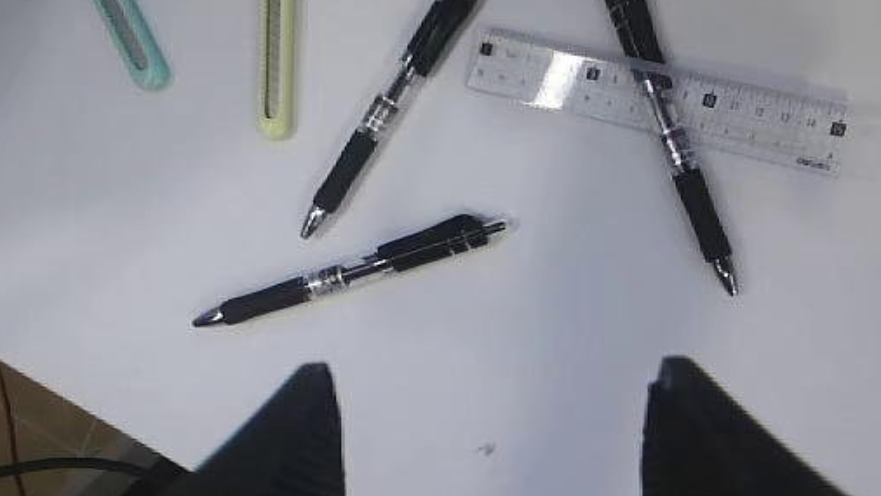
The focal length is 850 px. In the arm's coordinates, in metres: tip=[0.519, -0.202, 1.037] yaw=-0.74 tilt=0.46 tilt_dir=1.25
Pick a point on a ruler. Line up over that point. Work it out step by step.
Ruler: at (780, 124)
Going straight down, the gripper lands at: (588, 257)
Offset right in the image ~ 0.079 m
Offset up in the image ~ 0.056 m
Image right, in the arm's axes = (cos(yaw), sin(yaw)) = (cos(-0.74), sin(-0.74)) = (0.738, -0.674)
Image up, in the arm's axes = (-sin(yaw), cos(yaw)) = (0.674, 0.738)
Move = offset right * image right + offset up * image up = 0.079 * (0.738, -0.674) + 0.056 * (0.674, 0.738) = (0.096, -0.012) m
New position = tip + move = (0.519, -0.202) + (0.096, -0.012) = (0.615, -0.214) m
Distance to move = sqrt(0.096**2 + (-0.012)**2) = 0.097 m
Lined up to begin with (within 0.02 m)? 0.097 >= 0.02, so no
